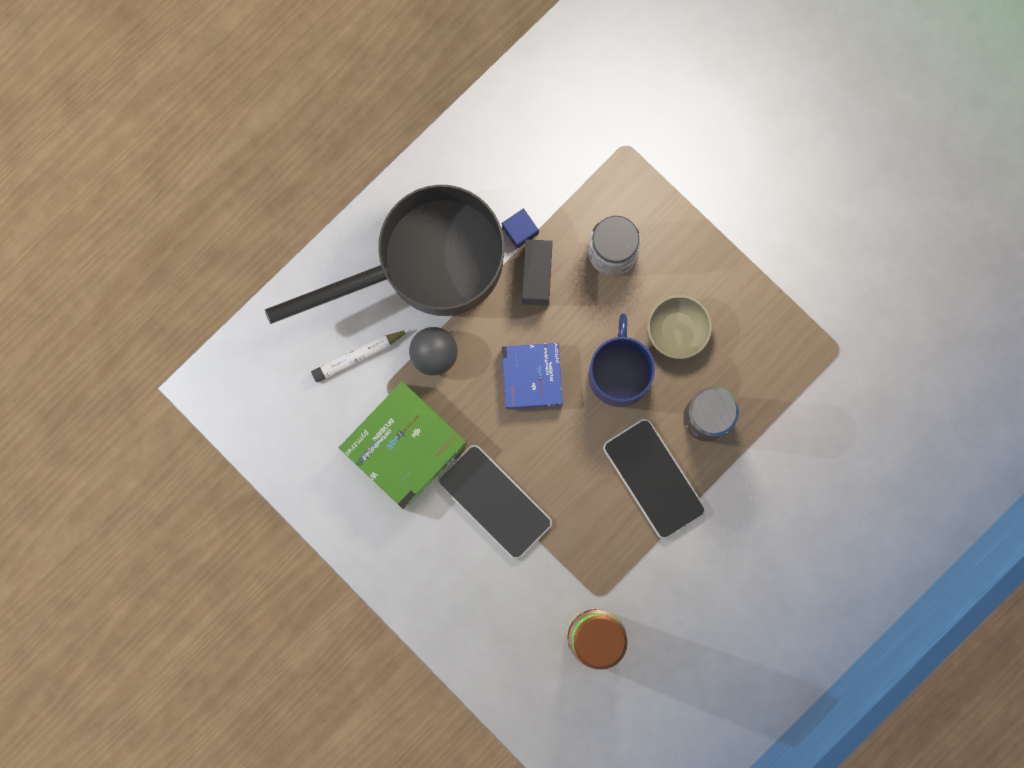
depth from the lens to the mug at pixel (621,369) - 3.08 m.
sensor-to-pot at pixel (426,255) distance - 3.10 m.
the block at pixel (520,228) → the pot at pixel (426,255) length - 0.14 m.
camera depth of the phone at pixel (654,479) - 3.06 m.
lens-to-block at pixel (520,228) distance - 3.07 m.
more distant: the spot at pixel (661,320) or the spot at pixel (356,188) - The spot at pixel (356,188).
